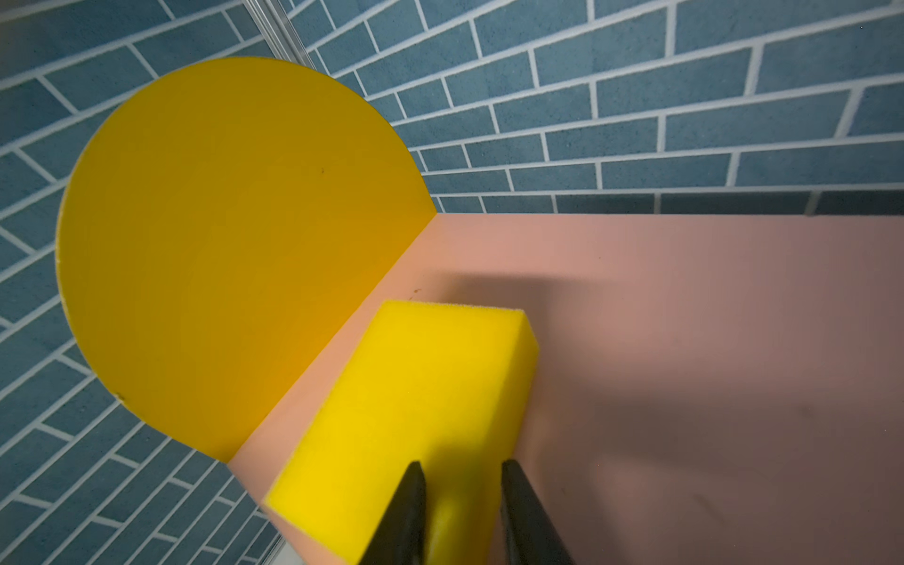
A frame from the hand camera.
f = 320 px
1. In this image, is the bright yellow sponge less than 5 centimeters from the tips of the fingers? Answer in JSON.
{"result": true}
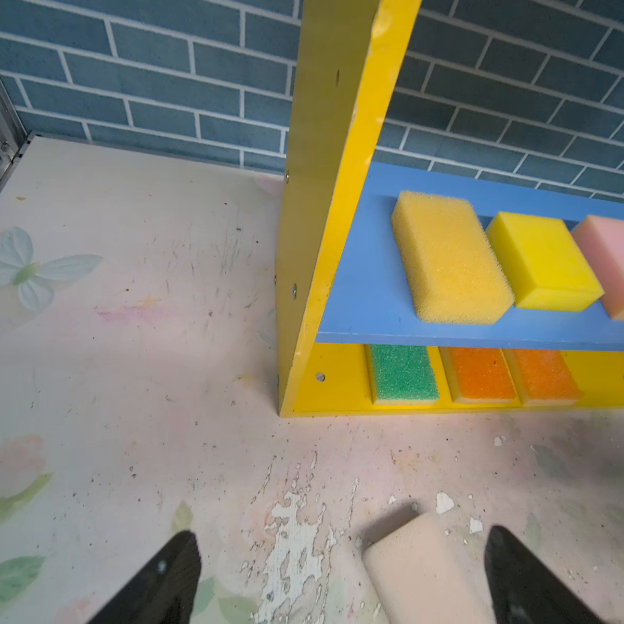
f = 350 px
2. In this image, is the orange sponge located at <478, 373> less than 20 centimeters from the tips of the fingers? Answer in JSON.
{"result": false}
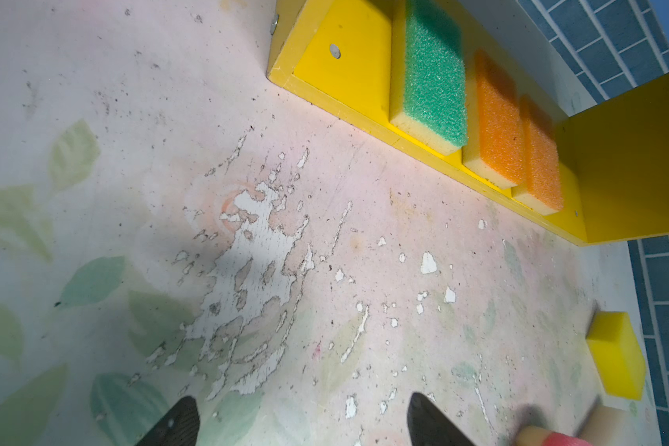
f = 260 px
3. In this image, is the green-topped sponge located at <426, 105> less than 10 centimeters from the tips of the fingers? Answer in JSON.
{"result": false}
